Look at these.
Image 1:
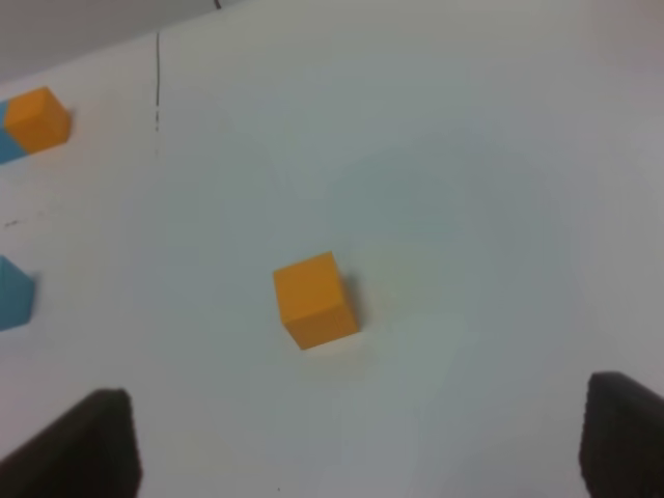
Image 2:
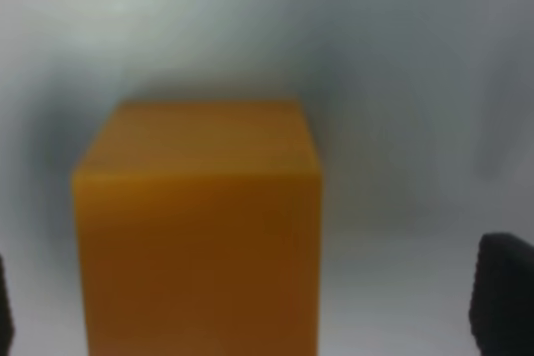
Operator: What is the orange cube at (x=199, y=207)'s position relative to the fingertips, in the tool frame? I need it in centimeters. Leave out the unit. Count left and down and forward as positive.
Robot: [0.6, -1.6, -0.3]
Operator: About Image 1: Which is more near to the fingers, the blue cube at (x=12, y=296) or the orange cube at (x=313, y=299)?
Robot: orange cube
